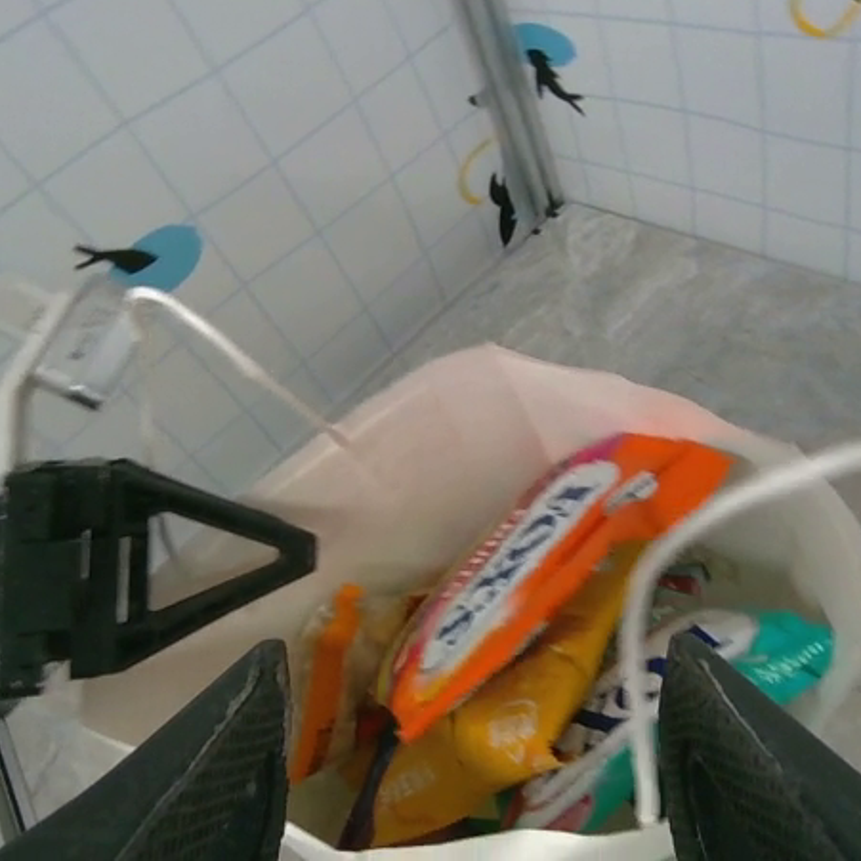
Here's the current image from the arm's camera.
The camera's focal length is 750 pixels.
Question: If someone who confuses left with right were asked to point at the object on the right here, which would they point at, the green-and-white packet at x=779, y=650 or the yellow packet at x=550, y=718?
1. the yellow packet
2. the green-and-white packet
Answer: 1. the yellow packet

Question: Suppose each object is pasted where the other one was. Is the yellow packet at x=550, y=718 now to the left or right of the green-and-white packet at x=779, y=650?
1. left
2. right
Answer: 2. right

